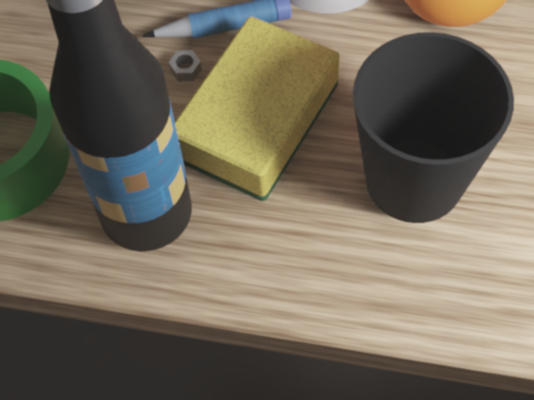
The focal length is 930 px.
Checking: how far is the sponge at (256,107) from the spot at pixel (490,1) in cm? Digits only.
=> 17.3
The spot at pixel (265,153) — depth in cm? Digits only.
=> 57.9
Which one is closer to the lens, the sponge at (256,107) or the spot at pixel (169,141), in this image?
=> spot at pixel (169,141)
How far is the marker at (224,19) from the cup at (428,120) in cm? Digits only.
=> 16.4
